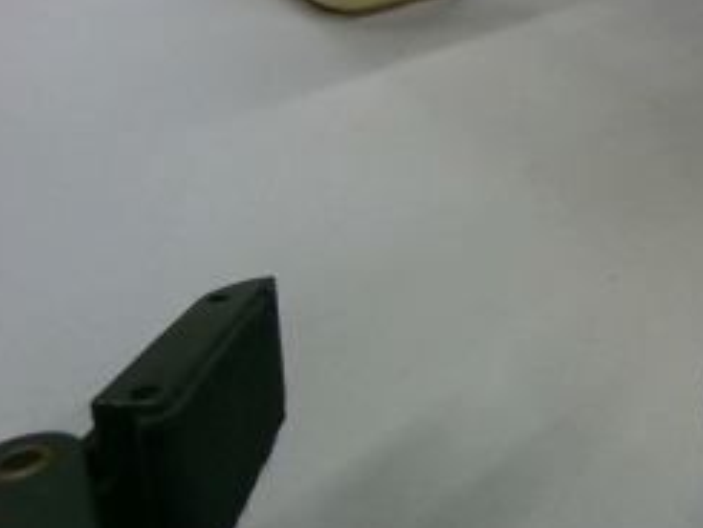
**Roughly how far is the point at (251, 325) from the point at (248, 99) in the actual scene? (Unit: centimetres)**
Approx. 14.6 cm

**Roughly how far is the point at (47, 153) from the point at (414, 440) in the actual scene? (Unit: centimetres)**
Approx. 13.7 cm

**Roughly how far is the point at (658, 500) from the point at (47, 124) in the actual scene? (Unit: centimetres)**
Approx. 19.9 cm

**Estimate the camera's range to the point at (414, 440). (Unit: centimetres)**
Approx. 13.4 cm

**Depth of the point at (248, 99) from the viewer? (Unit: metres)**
Approx. 0.217 m

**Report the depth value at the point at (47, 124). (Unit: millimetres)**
Approx. 205 mm

